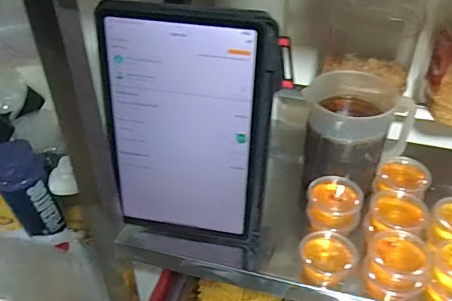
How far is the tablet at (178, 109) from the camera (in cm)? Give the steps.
Opposite edges: (185, 5), (185, 237)
Actual size ≈ 24.9 cm
Apparent size = 237 - 5 = 232 px
Focal length ≈ 460 px
Depth = focal length · actual size / apparent size = 460 · 24.9 / 232 = 49.4 cm
